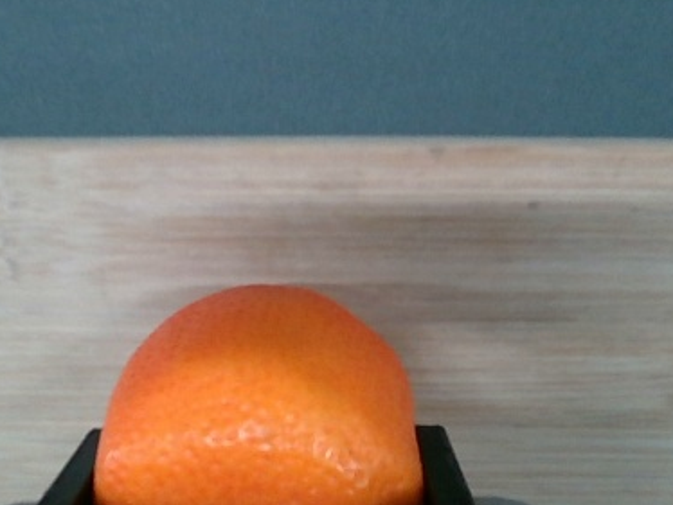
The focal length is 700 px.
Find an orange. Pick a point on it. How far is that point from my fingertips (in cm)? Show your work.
Where the fingertips would meet: at (269, 488), depth ≈ 16.4 cm
Orange: at (258, 459), depth ≈ 11.9 cm
Forward = object depth - fingertip depth = 11.9 - 16.4 = -4.5 cm
Right of the fingertips ≈ 0.1 cm
Down from the fingertips ≈ -2.2 cm
Distance = √(forward² + right² + down²) = √((-4.5)² + 0.1² + (-2.2)²) = 5.0 cm
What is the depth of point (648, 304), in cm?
17.3
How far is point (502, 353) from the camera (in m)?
0.177
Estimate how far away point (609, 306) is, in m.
0.173
